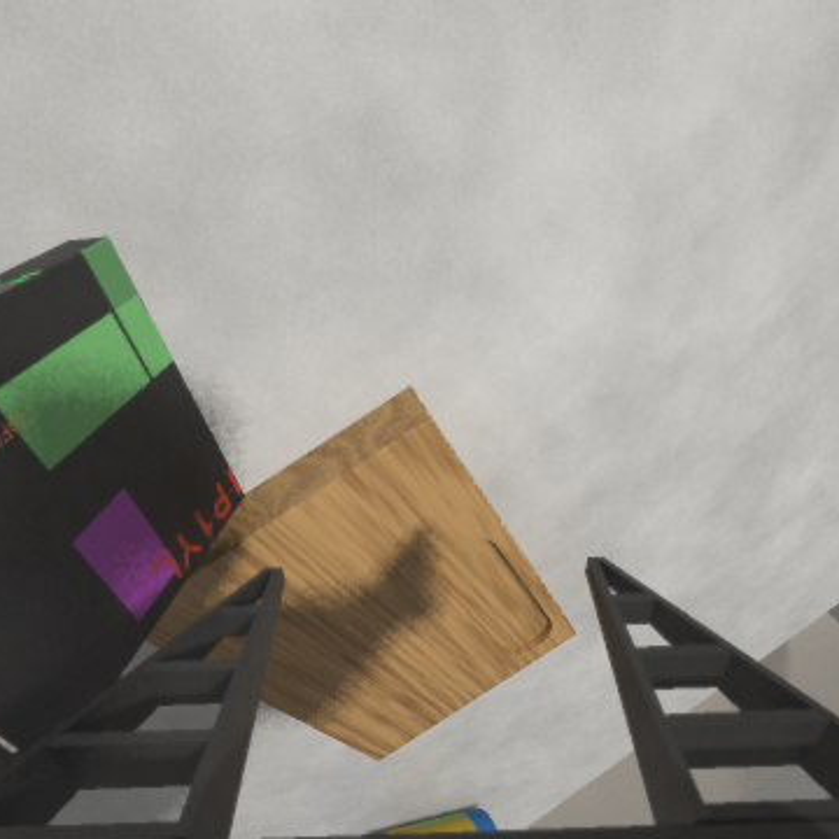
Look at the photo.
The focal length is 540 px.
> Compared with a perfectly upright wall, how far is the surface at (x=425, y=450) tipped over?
~90°
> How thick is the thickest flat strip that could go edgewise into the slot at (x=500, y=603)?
~2.7 cm
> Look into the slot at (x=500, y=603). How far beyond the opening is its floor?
~0.4 cm
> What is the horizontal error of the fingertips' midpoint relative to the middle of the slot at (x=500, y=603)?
~12.0 cm
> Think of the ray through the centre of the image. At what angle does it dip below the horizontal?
~53°
